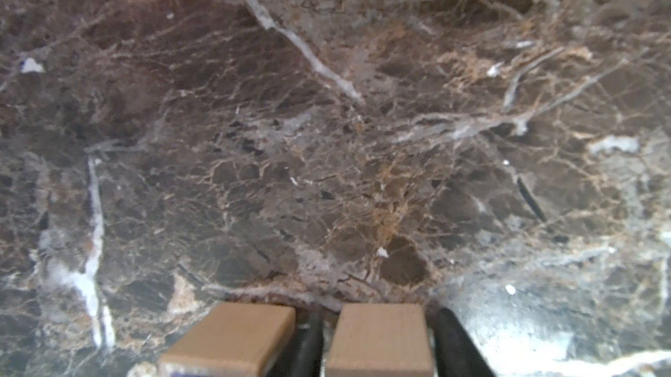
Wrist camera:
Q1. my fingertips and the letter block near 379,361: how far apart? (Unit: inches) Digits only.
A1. 0.9

